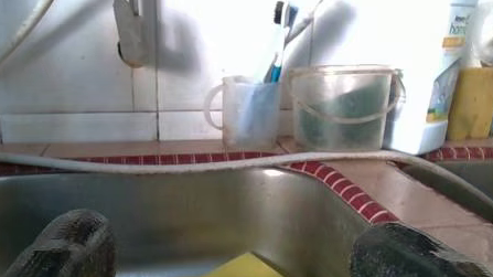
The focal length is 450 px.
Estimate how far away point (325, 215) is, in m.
0.446
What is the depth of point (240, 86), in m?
0.494
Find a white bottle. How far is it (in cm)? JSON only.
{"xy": [439, 16], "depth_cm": 45.6}
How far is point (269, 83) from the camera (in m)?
0.491
